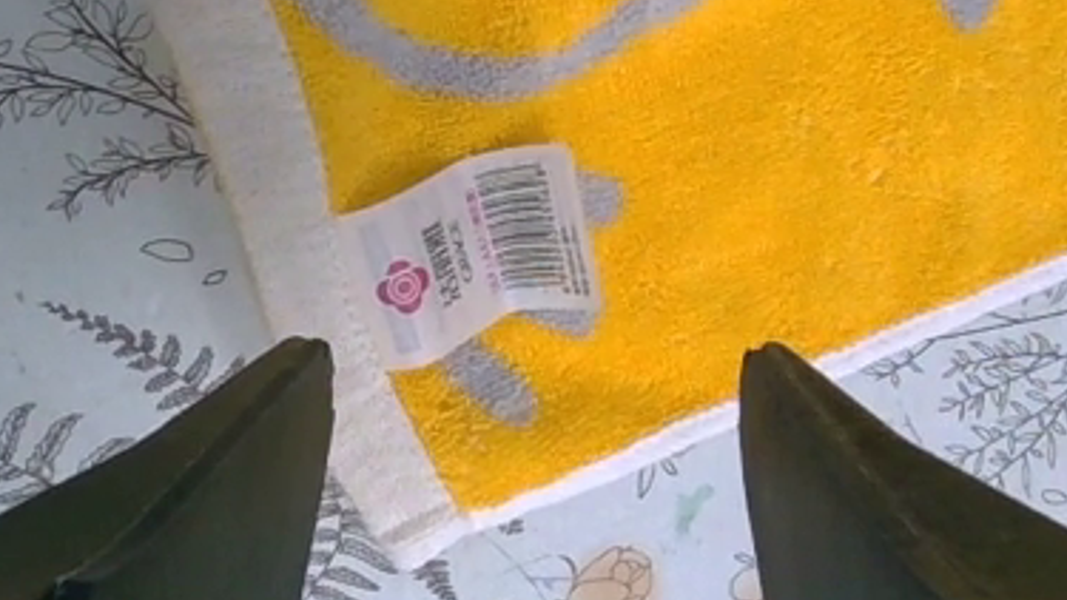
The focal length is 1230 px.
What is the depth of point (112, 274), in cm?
21.0
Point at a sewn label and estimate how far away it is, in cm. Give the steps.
Location: (485, 257)
Edges: (372, 279), (588, 228)
Size in pixels = √((588 − 372)² + (279 − 228)²) = 222 px
Physical size ≈ 4.0 cm
Distance = focal length × physical size / size in pixels = 1230 × 4.0 / 222 = 22.2 cm
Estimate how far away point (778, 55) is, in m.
0.223
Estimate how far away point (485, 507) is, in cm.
22.5
